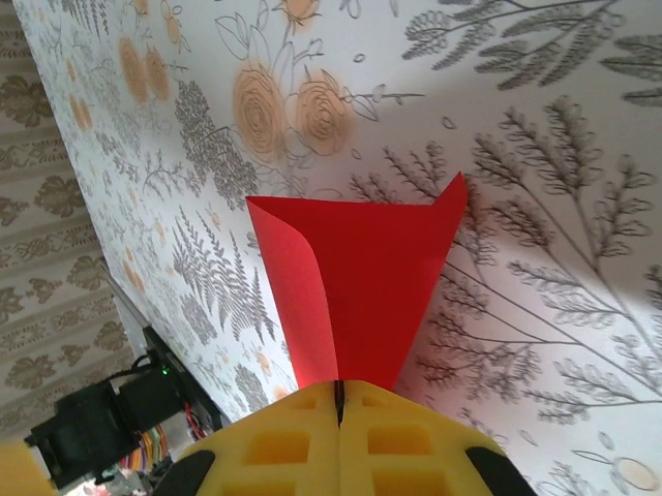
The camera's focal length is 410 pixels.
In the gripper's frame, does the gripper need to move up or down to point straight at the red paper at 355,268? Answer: up
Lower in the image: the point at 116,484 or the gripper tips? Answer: the point at 116,484
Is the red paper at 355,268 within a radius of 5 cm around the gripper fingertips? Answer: yes
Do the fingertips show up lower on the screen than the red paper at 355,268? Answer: yes
